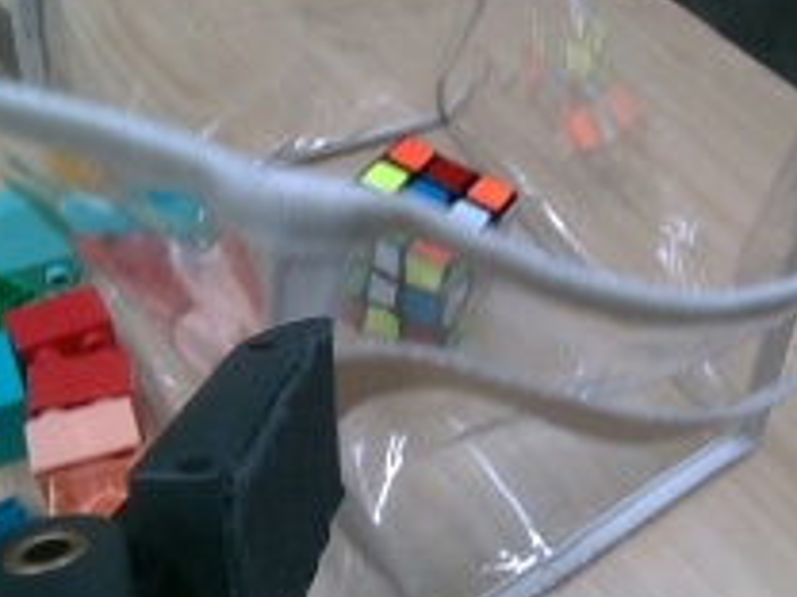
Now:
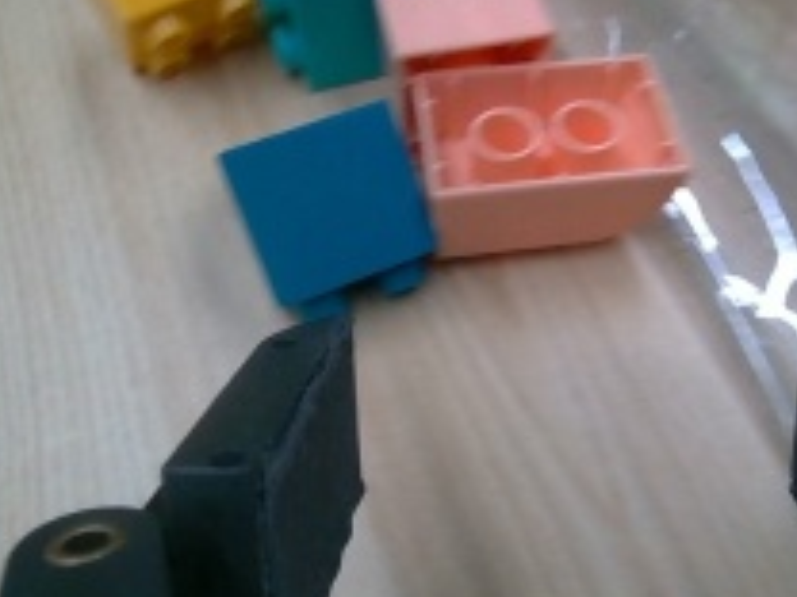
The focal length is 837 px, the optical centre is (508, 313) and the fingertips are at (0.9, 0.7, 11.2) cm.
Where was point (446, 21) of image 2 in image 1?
[69, 441]
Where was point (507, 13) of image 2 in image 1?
[112, 430]
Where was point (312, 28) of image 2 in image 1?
out of view
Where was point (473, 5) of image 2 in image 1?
[90, 426]
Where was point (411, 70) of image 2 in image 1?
[46, 475]
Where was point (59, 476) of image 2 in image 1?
out of view
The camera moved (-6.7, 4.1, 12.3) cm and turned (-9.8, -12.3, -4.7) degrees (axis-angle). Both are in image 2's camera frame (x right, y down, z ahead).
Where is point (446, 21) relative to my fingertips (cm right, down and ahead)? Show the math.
Match in image 1: (69, 441)
Lens distortion: small
With the camera's turn undone = (69, 441) rotated by (9.8, 12.3, 4.7) degrees = (278, 266)
Parallax in y = 266 − 21 = 245 px
Pixels from centre = 266 − 313 = -47 px
Depth = (focal length × move down − pixels from centre × move ahead) ÷ parallax = (837 × 4.1 − (-47) × 12.3) ÷ 245 = (3431.7 − (-578.1)) ÷ 245 = 4009.8 ÷ 245 = 16.4 cm
Right of the camera = (x − centre x) × depth ÷ focal length = (446 − 508) × 16.4 ÷ 837 = -1.2 cm
Down from the camera = (y − centre y) × depth ÷ focal length = (21 − 313) × 16.4 ÷ 837 = -5.7 cm
From the fingertips = (right, down, depth) − fingertips = (-1.2, -5.7, 16.4) − (0.9, 0.7, 11.2) = (-2.1, -6.4, 5.2) cm
Would closing now pinch that exact spot? no
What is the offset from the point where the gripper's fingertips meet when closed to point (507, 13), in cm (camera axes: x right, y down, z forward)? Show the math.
Match in image 1: (112, 430)
Lens distortion: small
With the camera's turn undone = (112, 430) rotated by (9.8, 12.3, 4.7) degrees = (314, 259)
Parallax in y = 259 − 13 = 246 px
Pixels from centre = 259 − 313 = -54 px
Depth = (focal length × move down − pixels from centre × move ahead) ÷ parallax = (837 × 4.1 − (-54) × 12.3) ÷ 246 = (3431.7 − (-664.2)) ÷ 246 = 4095.9 ÷ 246 = 16.7 cm
Right of the camera = (x − centre x) × depth ÷ focal length = (507 − 508) × 16.7 ÷ 837 = 0.0 cm
Down from the camera = (y − centre y) × depth ÷ focal length = (13 − 313) × 16.7 ÷ 837 = -6.0 cm
From the fingertips = (right, down, depth) − fingertips = (0.0, -6.0, 16.7) − (0.9, 0.7, 11.2) = (-0.9, -6.7, 5.5) cm
Would closing now pinch that exact spot? no
